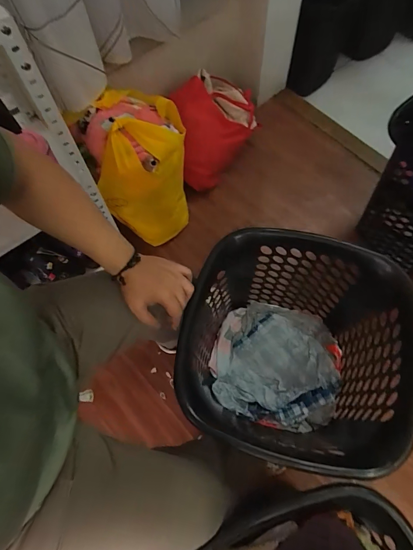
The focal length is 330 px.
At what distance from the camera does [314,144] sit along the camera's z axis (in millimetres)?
1301

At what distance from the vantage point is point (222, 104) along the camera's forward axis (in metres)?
1.175

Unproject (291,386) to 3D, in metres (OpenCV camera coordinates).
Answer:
(0.207, 0.273, 0.794)

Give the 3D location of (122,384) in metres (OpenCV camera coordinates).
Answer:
(-0.243, 0.317, 0.945)

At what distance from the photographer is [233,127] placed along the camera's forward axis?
1.146 meters

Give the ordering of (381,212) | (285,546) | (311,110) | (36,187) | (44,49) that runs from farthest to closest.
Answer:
(311,110)
(381,212)
(44,49)
(285,546)
(36,187)

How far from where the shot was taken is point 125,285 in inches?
20.74

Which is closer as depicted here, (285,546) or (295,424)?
(285,546)

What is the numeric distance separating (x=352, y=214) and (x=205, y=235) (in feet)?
1.699

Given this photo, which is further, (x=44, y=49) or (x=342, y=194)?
(x=342, y=194)

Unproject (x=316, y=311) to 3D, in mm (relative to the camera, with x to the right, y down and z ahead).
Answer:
(285, 96, 844)

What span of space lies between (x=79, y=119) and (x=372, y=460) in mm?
1021

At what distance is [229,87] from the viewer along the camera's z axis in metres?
1.194

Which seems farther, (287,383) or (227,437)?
(287,383)

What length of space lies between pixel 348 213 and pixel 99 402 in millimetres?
994

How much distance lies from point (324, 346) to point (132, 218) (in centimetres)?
66.7

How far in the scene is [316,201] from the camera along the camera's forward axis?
123.7 centimetres

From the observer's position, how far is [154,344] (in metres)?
0.995

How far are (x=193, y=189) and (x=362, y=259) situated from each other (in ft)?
2.396

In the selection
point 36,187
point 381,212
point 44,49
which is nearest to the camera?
point 36,187

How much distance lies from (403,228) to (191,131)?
750 millimetres

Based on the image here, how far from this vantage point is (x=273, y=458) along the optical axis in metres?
0.497

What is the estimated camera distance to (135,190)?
939 millimetres
